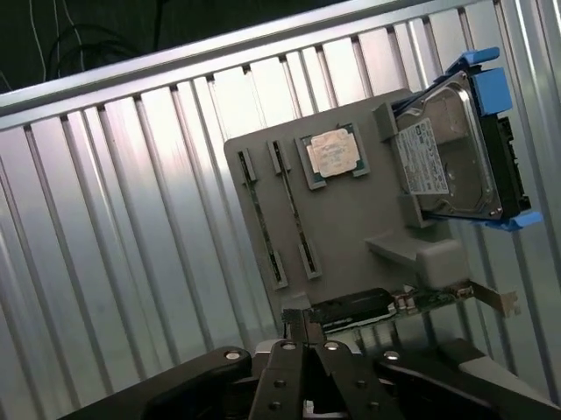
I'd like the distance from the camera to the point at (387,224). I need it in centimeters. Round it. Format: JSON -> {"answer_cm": 36}
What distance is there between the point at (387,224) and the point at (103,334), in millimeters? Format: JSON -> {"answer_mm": 327}
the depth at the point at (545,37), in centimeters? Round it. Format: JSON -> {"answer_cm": 37}
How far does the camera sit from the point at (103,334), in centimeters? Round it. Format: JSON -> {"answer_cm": 37}
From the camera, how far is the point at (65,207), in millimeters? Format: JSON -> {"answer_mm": 364}
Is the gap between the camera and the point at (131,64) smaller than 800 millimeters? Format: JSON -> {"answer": true}
